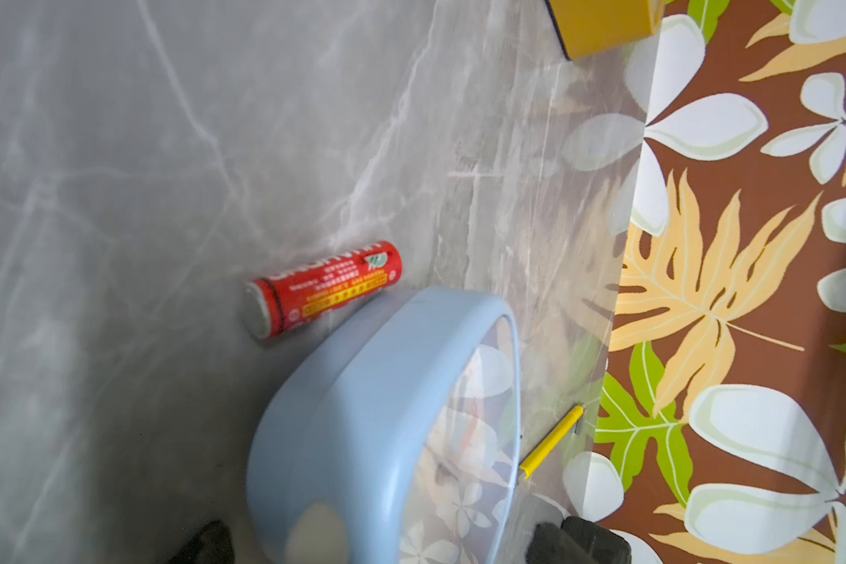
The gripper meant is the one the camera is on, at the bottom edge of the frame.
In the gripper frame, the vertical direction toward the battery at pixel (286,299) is up.
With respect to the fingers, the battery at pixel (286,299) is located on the left.
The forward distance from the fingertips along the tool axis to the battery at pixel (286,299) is 18 millimeters.
